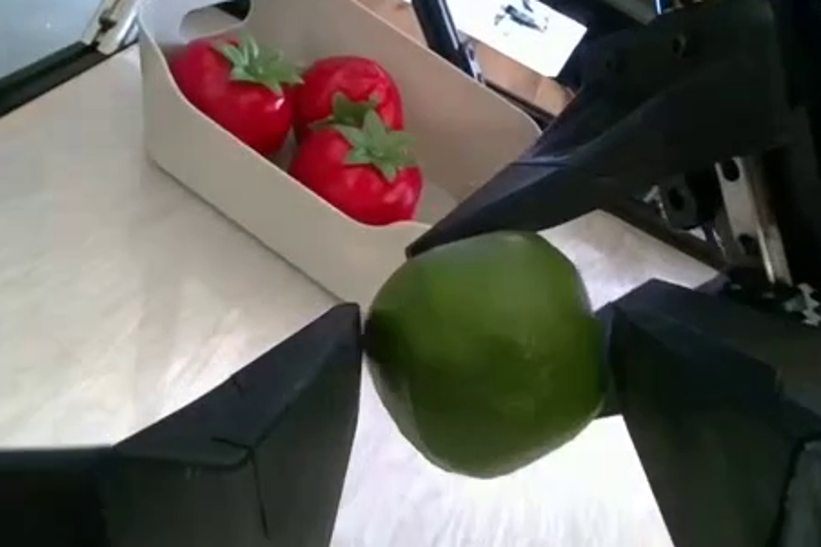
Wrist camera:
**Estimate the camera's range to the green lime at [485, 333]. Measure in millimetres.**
92 mm

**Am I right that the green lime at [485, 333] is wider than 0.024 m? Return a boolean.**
True

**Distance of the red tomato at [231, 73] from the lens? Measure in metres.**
0.301 m

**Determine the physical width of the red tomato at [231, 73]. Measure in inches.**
2.5 in

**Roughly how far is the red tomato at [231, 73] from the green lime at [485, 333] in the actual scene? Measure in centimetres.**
25.6 cm

